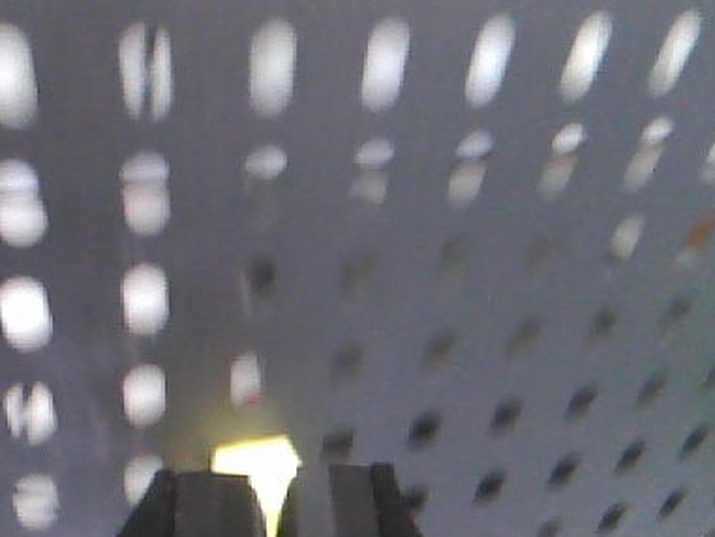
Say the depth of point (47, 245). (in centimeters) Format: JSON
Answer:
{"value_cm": 11.9}
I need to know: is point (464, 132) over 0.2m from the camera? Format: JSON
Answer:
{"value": false}
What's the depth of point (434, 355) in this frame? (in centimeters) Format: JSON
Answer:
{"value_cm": 15.5}
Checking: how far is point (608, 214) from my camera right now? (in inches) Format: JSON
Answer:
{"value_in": 6.2}
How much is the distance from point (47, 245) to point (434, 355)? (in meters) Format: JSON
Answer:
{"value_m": 0.067}
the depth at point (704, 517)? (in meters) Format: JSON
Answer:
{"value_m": 0.211}
